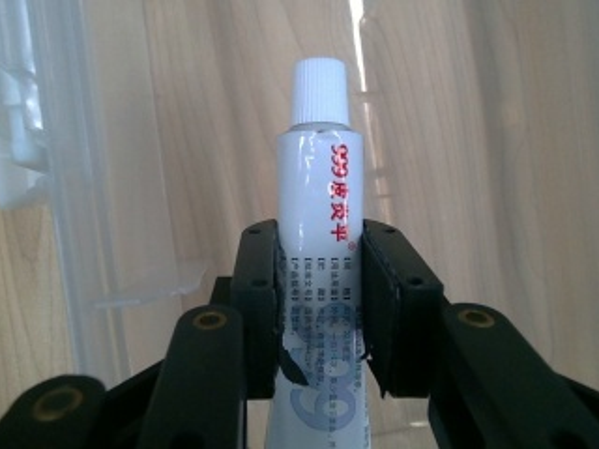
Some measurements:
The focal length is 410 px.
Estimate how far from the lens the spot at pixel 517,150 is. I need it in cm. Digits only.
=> 19.9
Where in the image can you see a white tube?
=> 322,244
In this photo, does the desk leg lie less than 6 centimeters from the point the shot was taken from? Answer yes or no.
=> Desk leg not found.
